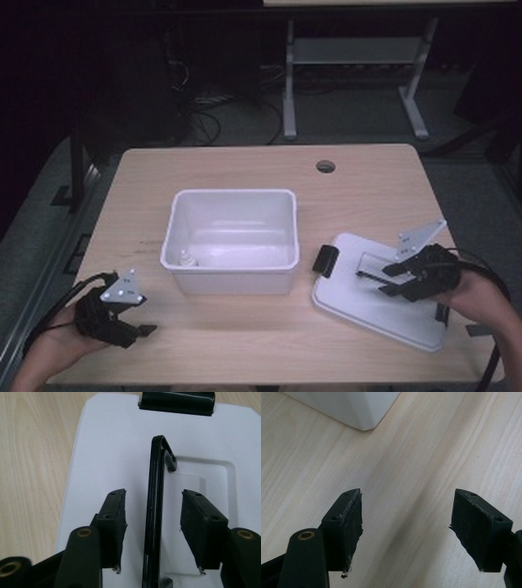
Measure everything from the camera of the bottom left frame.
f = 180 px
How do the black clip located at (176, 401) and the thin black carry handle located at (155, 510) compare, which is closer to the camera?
the thin black carry handle
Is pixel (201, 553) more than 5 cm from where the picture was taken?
yes
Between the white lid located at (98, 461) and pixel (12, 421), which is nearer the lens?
the white lid located at (98, 461)
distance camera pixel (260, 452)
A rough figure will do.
approx. 15 cm
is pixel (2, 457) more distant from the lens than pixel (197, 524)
yes
